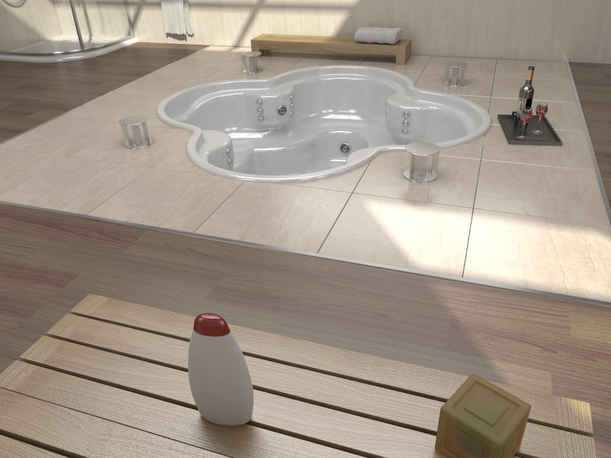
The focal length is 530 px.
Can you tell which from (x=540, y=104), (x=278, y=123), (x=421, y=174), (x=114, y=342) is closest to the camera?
(x=114, y=342)

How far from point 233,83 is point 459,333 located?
2.78 m

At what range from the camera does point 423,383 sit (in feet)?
3.85

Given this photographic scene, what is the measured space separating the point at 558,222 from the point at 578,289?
0.42 meters

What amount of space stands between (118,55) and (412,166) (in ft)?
11.1

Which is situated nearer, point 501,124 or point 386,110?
point 501,124

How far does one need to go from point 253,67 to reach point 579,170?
2.47m

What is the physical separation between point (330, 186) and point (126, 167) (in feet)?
3.33

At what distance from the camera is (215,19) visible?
4.74 m

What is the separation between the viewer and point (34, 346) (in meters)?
1.31

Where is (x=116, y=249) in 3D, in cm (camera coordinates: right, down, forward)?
(-69, 8, 194)

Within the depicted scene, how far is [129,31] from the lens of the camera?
5.01 metres

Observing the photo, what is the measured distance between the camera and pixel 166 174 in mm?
2490

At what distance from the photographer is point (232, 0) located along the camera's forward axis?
15.1 feet

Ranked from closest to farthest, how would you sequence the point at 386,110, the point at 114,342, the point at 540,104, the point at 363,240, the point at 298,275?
the point at 114,342 → the point at 298,275 → the point at 363,240 → the point at 540,104 → the point at 386,110

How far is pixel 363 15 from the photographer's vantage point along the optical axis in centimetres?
430

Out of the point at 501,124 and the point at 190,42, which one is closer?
the point at 501,124

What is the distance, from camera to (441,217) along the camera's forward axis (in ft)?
6.77

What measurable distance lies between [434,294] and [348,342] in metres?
0.35

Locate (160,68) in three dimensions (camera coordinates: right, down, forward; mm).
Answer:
(-1150, -1268, 4187)

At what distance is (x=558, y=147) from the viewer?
2.61 metres

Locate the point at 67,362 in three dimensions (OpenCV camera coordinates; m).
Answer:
(-0.57, 0.32, 1.26)

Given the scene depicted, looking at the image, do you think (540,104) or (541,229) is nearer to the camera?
(541,229)
